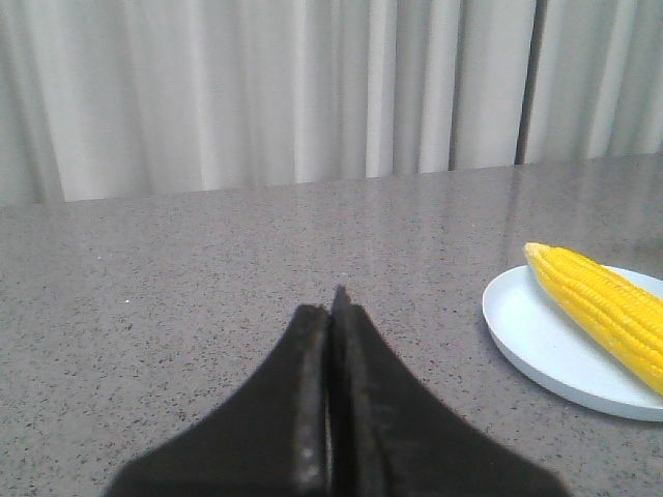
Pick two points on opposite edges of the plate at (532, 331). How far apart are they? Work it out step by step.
Physical size ≈ 14.1 cm
Edges: (489, 285), (626, 418)
Size in the image = √((626 - 489)² + (418 - 285)²) = 191 px
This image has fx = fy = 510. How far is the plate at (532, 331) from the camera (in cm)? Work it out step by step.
Distance from the camera = focal length × physical size / size in the image = 510 × 14.1 / 191 = 37.6 cm
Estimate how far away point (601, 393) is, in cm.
31.8
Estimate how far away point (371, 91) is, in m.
0.728
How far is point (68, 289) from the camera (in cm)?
47.9
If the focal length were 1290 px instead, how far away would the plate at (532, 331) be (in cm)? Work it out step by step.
Distance from the camera = focal length × physical size / size in the image = 1290 × 14.1 / 191 = 95.2 cm
